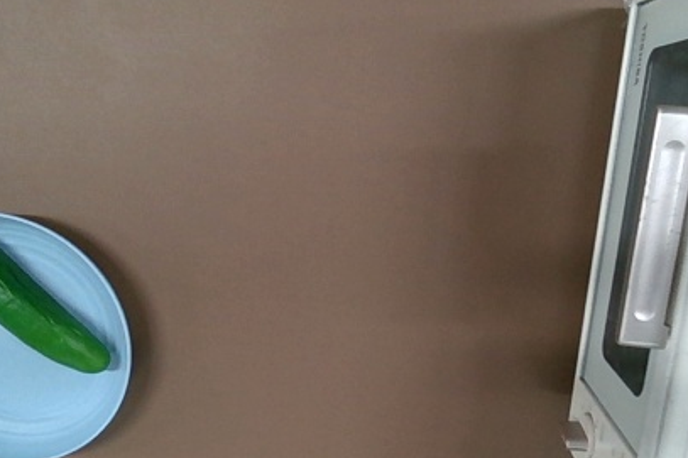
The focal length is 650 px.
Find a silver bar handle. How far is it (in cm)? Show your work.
Pixel: (678, 125)
Edge pixels: (639, 344), (684, 109)
Apparent size = √((684 − 639)² + (344 − 109)²) = 239 px
True size ≈ 13.1 cm
Distance = focal length × true size / apparent size = 650 × 13.1 / 239 = 35.6 cm
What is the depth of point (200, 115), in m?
0.522
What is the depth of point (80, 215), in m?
0.543
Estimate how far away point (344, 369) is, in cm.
57.8
